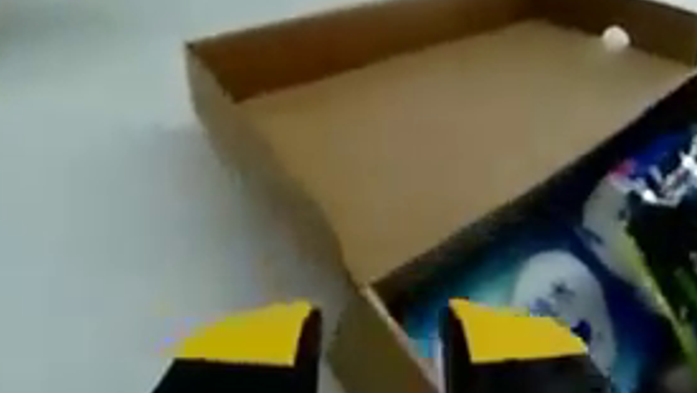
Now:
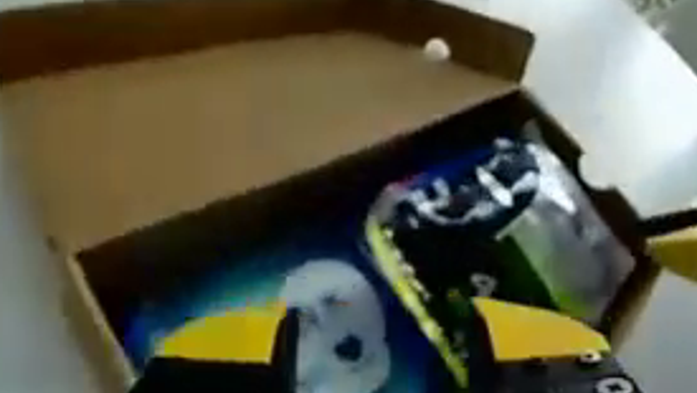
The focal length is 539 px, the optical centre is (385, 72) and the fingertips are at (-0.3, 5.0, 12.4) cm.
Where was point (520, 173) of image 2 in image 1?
out of view
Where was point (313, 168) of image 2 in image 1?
[560, 169]
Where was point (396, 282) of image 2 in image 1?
[634, 267]
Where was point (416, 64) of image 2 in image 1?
[600, 53]
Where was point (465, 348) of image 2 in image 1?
[688, 321]
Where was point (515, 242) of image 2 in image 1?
out of view
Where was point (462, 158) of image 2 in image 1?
[663, 143]
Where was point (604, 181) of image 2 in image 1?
out of view
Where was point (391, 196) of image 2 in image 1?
[612, 185]
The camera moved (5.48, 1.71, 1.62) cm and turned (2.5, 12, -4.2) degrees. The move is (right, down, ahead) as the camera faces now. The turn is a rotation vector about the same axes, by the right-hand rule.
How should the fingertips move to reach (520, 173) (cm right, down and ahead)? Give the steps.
Match in image 1: out of view, so can't triangulate
Depth by eye ≈ 29.3 cm
Right of the camera ≈ 7.6 cm
Down from the camera ≈ 5.7 cm
From the fingertips = (right, down, depth) − fingertips = (7.6, 5.7, 29.3) − (-0.3, 5.0, 12.4) = (7.9, 0.7, 16.9) cm
Is that point where the fingertips would close? no
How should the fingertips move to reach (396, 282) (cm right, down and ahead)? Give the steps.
Match in image 1: (634, 267)
Lens distortion: too large to triangulate
Depth by eye ≈ 20.9 cm
Right of the camera ≈ 0.4 cm
Down from the camera ≈ 8.6 cm
From the fingertips = (right, down, depth) − fingertips = (0.4, 8.6, 20.9) − (-0.3, 5.0, 12.4) = (0.7, 3.6, 8.5) cm
Is that point where the fingertips would close? no
